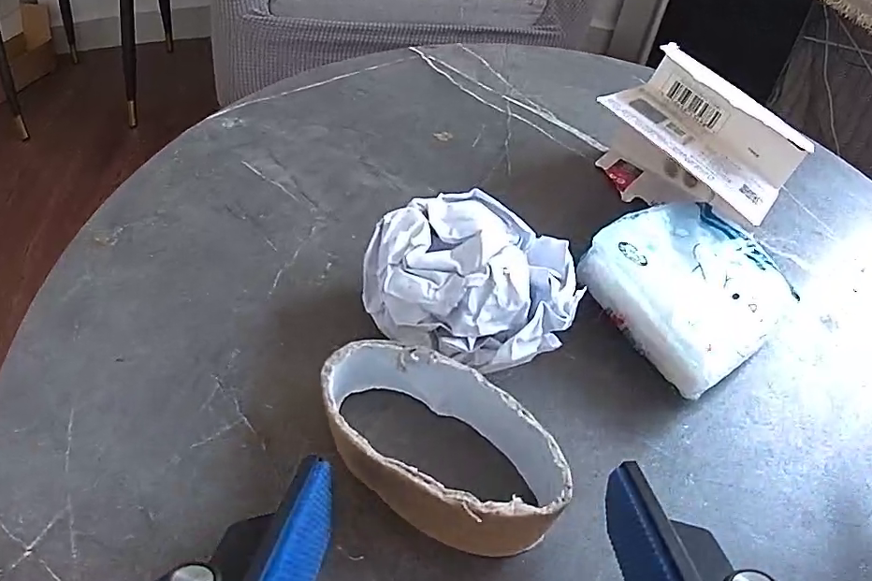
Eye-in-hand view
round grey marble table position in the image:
x=192, y=284
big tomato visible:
No.
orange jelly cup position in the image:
Not in frame.
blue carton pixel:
Not visible.
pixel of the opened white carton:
x=706, y=139
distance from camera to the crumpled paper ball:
134 mm.
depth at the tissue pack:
162 mm.
